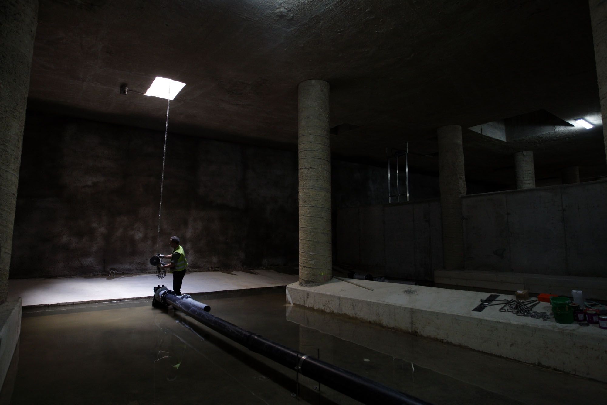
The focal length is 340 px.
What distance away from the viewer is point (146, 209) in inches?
482

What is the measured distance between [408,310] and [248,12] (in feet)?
19.4

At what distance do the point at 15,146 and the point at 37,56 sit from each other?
4105mm

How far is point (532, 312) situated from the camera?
461cm

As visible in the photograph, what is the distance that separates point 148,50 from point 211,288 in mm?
6266

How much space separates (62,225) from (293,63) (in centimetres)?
906

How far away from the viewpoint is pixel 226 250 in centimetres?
1376

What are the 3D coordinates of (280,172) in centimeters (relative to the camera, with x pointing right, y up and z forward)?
(-104, 140, 1552)

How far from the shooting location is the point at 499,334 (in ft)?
14.7

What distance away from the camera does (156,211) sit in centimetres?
1240

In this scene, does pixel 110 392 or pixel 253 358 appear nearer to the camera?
pixel 110 392

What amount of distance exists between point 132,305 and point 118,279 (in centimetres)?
334

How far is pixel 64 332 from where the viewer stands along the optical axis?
5.59 m

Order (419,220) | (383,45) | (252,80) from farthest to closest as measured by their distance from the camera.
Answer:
(419,220), (252,80), (383,45)

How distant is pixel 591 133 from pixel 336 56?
11239 millimetres

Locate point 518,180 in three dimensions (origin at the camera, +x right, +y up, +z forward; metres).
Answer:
(9.50, 0.98, 14.88)

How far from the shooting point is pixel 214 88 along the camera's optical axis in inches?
358

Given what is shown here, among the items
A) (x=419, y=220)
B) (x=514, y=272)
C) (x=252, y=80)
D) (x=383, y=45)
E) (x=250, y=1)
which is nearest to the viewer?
(x=250, y=1)

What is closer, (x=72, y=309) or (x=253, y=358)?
(x=253, y=358)

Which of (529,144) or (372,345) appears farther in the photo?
(529,144)

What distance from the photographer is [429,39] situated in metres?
6.91

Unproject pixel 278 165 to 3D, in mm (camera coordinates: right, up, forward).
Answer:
(-1164, 1715, 15461)

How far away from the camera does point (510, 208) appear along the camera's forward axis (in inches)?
409
